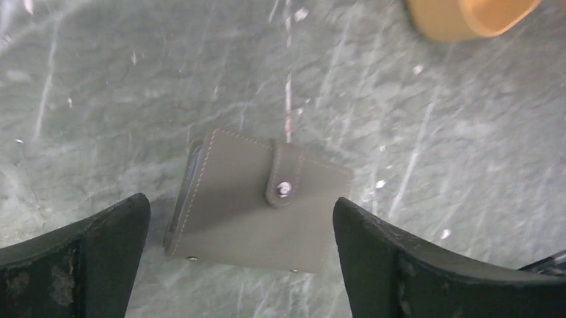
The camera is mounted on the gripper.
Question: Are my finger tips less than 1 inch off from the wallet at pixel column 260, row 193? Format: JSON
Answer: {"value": false}

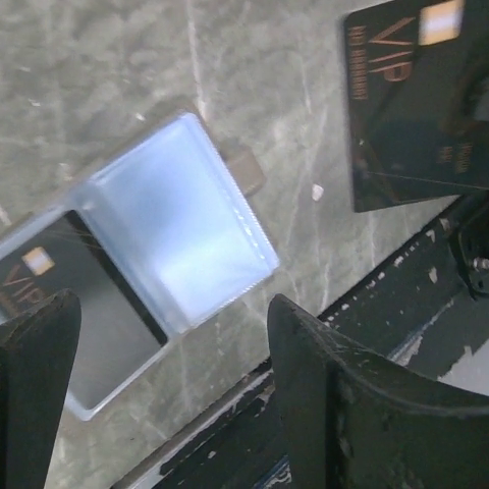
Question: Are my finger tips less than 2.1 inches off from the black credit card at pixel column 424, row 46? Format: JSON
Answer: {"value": false}

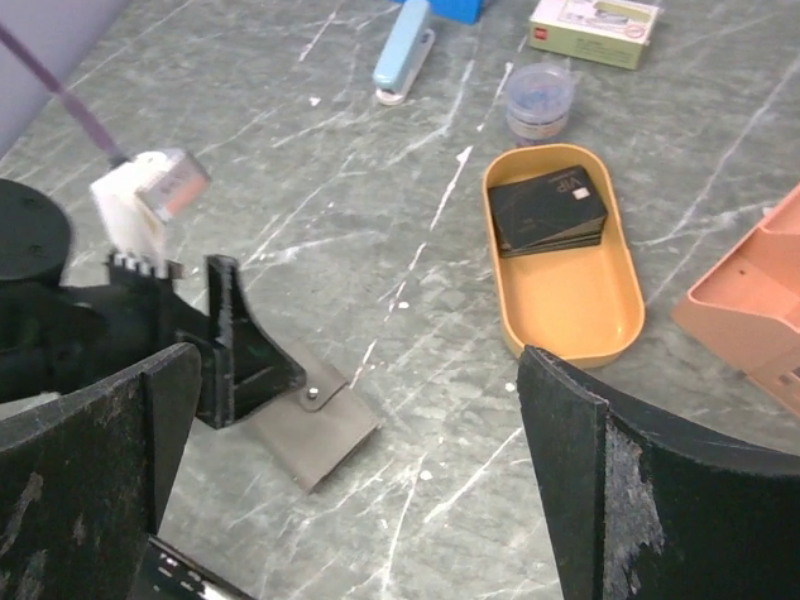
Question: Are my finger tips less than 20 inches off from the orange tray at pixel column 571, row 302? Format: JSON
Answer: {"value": true}

